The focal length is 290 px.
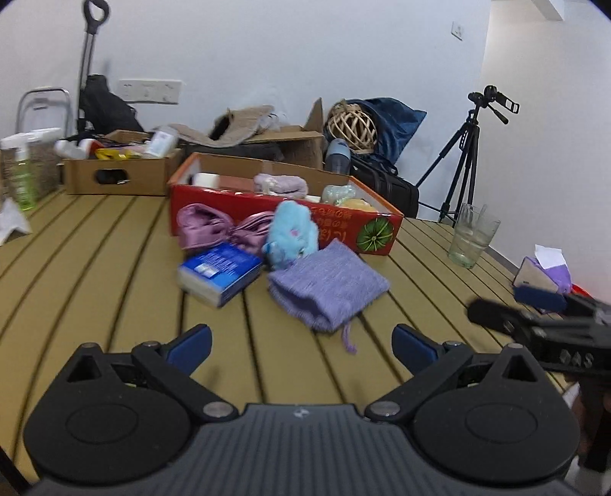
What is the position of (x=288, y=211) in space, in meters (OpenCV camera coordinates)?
(-0.015, -0.049, 0.305)

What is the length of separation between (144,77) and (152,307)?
39.06 inches

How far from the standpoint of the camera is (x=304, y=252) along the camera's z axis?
12.36 inches

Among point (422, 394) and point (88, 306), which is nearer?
point (422, 394)

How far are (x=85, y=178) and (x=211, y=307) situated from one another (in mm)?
385

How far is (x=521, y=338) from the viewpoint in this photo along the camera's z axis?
0.127 m

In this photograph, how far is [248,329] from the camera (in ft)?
0.786

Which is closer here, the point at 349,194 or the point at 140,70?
the point at 349,194

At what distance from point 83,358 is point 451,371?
0.119 meters

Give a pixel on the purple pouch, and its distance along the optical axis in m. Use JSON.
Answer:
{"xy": [327, 288], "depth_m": 0.268}

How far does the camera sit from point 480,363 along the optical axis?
0.078m

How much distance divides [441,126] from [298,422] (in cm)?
150.0

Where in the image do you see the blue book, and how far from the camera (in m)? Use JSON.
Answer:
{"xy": [220, 273], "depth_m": 0.254}

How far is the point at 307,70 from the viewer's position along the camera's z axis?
93.1 cm

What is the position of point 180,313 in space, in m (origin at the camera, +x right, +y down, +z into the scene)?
(-0.108, 0.051, 0.234)

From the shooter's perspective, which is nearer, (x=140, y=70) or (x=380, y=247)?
(x=380, y=247)

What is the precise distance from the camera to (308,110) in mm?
1015

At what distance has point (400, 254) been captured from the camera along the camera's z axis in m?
0.455

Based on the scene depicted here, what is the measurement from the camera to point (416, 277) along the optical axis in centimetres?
39.7
